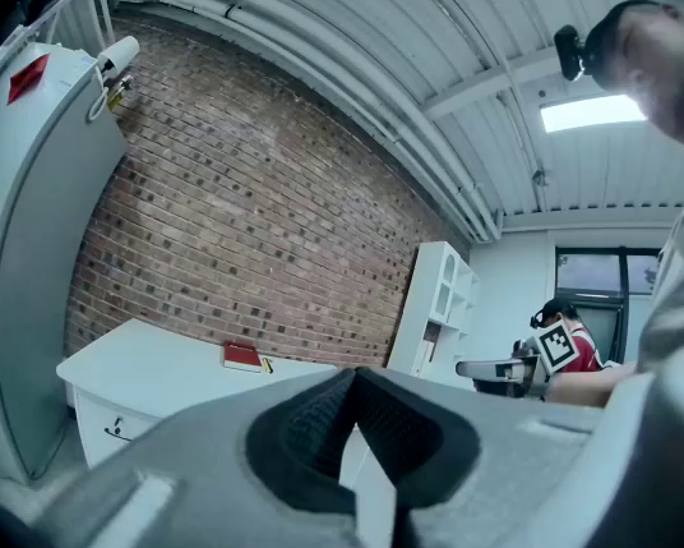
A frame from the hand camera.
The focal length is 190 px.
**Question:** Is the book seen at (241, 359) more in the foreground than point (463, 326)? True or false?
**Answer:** true

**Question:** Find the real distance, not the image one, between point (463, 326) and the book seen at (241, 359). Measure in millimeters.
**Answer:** 2067 mm

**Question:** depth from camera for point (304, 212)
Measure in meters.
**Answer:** 1.154 m

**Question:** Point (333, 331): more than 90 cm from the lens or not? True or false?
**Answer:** true

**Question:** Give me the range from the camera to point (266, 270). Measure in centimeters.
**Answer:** 105.3 cm

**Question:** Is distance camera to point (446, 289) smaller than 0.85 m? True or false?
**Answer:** false

